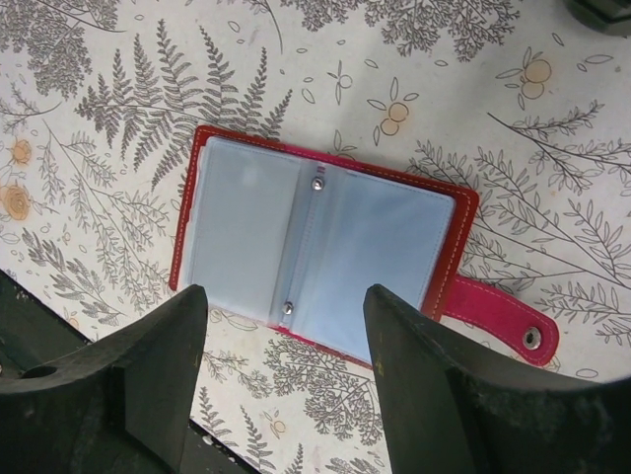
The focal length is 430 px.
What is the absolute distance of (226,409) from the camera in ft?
0.889

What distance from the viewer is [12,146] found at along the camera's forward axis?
0.304 metres

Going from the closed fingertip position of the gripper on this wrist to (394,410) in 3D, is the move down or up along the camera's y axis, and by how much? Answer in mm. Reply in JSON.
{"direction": "down", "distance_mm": 23}

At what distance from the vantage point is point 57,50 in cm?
27.8

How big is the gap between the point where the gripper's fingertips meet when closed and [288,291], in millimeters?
84

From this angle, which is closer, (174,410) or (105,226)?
(174,410)

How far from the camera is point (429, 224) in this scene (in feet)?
0.671

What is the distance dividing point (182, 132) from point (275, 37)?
0.078 meters

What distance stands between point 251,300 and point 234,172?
72 mm

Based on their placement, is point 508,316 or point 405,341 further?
point 508,316

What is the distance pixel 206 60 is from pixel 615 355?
25.4 centimetres

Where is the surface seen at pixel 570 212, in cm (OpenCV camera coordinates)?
(11.2, -1.1, 19.5)

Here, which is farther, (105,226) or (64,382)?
(105,226)

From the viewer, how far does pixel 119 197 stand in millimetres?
277

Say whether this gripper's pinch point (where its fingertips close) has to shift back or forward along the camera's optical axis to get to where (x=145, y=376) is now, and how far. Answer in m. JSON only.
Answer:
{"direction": "back", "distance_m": 0.065}

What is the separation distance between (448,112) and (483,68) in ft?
0.076

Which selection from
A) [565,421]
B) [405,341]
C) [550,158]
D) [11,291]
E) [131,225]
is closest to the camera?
[565,421]

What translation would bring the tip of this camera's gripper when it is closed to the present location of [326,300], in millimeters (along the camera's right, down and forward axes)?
(17, 14, 78)

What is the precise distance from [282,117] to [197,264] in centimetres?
9.7

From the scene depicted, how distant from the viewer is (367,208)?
8.48 inches

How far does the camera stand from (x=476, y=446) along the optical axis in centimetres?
6.2

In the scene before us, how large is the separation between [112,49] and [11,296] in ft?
0.703

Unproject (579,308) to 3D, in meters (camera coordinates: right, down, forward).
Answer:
(0.119, 0.032, 0.199)

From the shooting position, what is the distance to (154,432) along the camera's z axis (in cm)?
8.9

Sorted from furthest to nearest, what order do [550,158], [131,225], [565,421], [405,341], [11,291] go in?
[11,291] → [131,225] → [550,158] → [405,341] → [565,421]

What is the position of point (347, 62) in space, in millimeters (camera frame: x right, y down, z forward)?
(16, -88, 217)

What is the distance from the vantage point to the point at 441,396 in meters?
0.076
